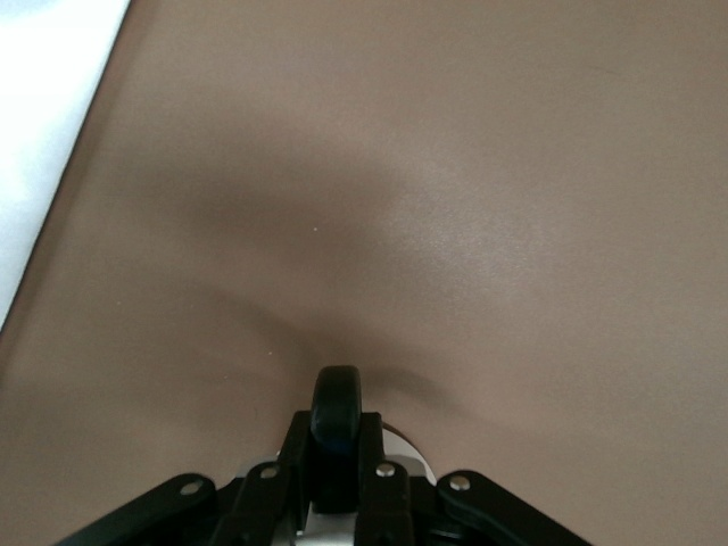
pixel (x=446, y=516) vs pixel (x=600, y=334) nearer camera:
Pixel (x=446, y=516)
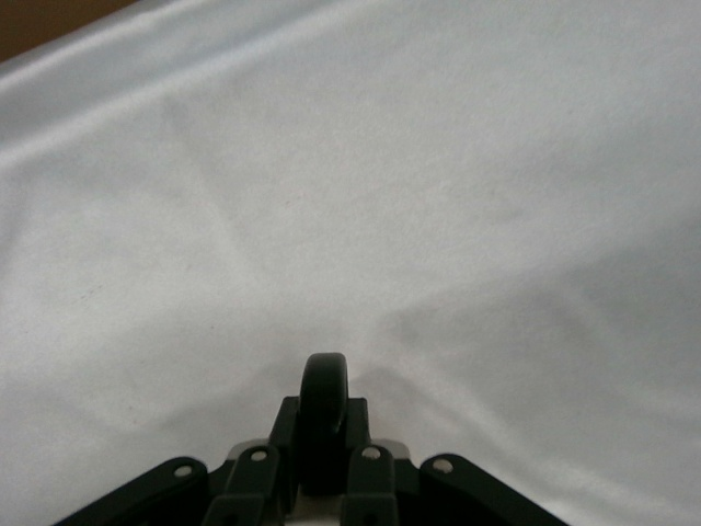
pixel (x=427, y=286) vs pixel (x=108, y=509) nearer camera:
Pixel (x=108, y=509)
